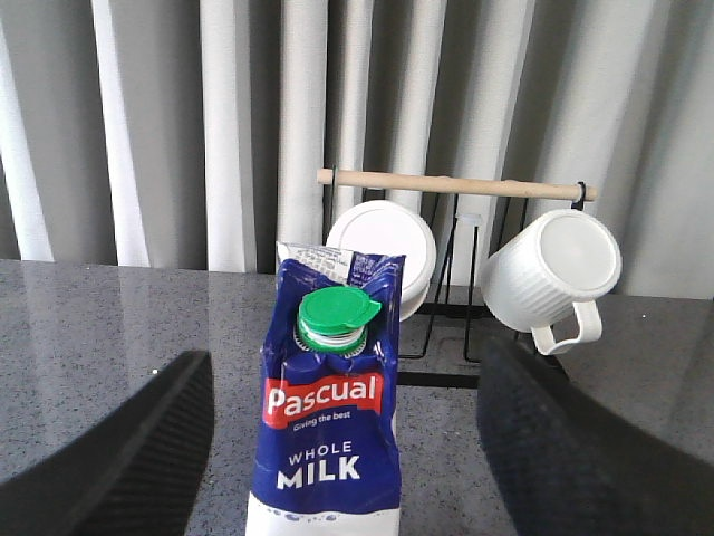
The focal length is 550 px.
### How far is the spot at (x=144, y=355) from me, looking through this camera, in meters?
Estimated at 0.51 meters.

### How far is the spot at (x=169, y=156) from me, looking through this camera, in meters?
Estimated at 0.63 meters.

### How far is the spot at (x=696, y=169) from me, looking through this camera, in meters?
Estimated at 0.64 meters.

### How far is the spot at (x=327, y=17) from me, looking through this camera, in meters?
Estimated at 0.56 meters.

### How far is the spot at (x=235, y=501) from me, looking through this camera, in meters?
Estimated at 0.37 meters.

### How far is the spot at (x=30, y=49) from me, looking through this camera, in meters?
Estimated at 0.57 meters.

